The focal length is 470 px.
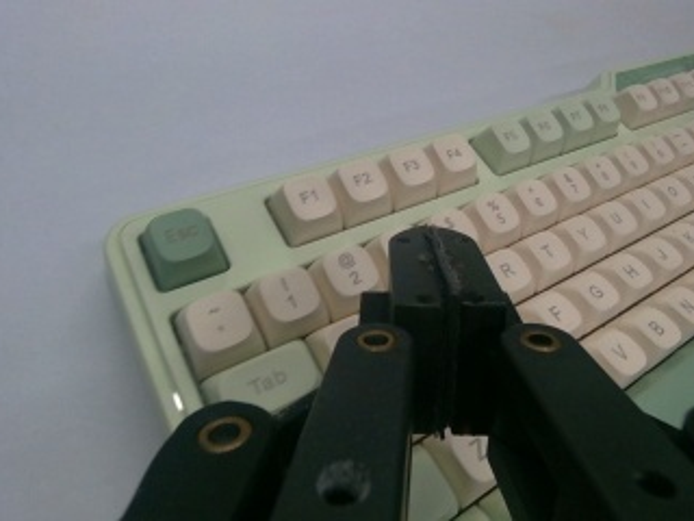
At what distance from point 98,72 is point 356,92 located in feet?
0.393

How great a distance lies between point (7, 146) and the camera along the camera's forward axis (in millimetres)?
188

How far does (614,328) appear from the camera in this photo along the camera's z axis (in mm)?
140

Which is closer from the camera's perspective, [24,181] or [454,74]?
[24,181]

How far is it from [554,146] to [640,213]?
42 mm

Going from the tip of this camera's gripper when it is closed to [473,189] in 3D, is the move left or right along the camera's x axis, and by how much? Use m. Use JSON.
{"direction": "right", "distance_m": 0.028}

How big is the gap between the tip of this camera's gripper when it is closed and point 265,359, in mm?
44

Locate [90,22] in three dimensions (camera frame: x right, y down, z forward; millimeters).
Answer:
(-128, -119, 243)

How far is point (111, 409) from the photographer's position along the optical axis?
0.449ft

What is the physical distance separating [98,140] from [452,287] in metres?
0.174

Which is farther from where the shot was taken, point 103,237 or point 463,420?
point 103,237

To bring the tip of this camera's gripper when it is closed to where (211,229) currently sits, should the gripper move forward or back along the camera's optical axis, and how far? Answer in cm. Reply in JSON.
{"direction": "forward", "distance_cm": 2.0}

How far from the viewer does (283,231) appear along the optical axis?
0.474ft

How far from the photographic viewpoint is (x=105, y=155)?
0.633ft

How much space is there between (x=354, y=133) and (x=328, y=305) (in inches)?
4.68

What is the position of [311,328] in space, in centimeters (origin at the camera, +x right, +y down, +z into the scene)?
(-0.9, 1.8, 12.5)

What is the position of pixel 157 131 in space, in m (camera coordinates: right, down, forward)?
(-0.080, -0.055, 0.205)

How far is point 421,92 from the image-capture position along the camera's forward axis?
251 mm

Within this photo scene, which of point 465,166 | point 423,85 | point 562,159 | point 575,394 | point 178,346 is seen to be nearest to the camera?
point 575,394

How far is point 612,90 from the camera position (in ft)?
0.729

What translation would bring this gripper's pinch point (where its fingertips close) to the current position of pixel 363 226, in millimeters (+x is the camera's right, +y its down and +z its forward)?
(-12, -13, 39)

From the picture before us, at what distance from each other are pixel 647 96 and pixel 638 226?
0.266 feet

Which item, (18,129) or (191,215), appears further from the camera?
(18,129)

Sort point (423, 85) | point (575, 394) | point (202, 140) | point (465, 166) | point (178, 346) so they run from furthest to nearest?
point (423, 85), point (202, 140), point (465, 166), point (178, 346), point (575, 394)

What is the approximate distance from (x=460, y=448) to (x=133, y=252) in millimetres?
99

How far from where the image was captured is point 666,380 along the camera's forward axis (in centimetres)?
13.2

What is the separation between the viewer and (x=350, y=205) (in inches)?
5.72
